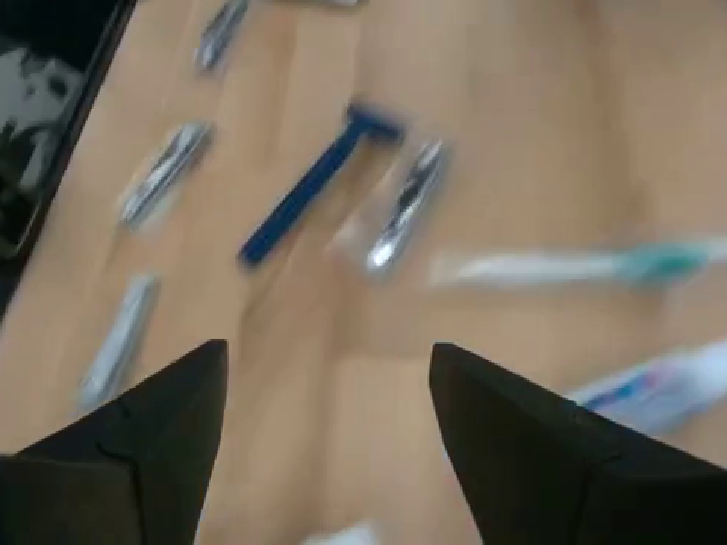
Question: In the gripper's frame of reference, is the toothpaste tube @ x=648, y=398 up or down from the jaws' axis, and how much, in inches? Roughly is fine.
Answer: 2 inches down

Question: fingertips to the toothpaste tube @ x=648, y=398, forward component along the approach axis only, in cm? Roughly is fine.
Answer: 5 centimetres

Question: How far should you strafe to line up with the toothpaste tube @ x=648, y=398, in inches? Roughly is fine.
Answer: 5 inches right

